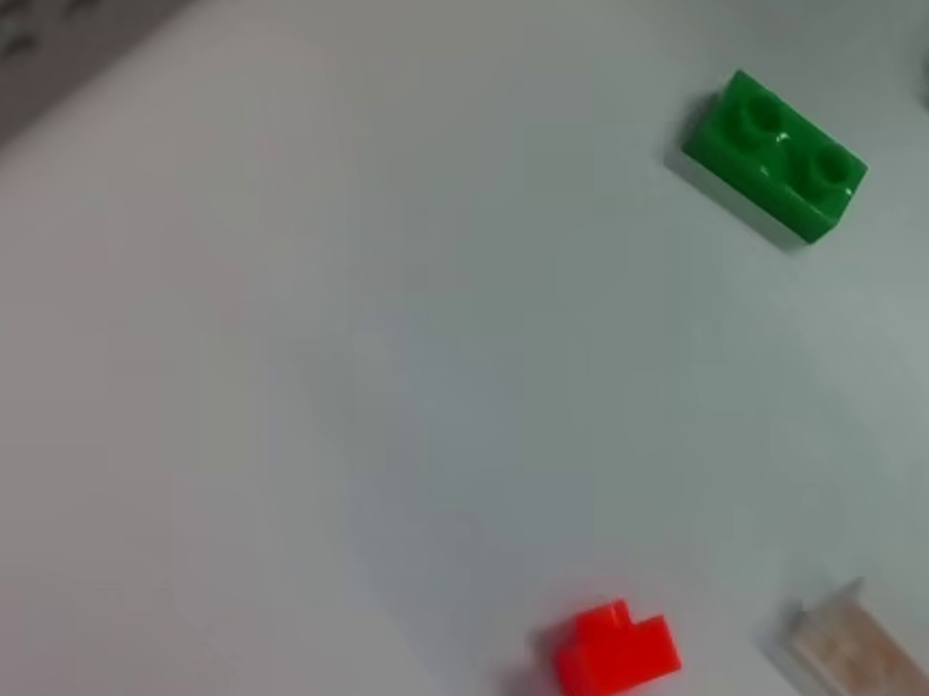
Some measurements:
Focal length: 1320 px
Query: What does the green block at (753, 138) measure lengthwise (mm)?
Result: ~31 mm.
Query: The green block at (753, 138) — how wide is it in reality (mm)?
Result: ~18 mm.
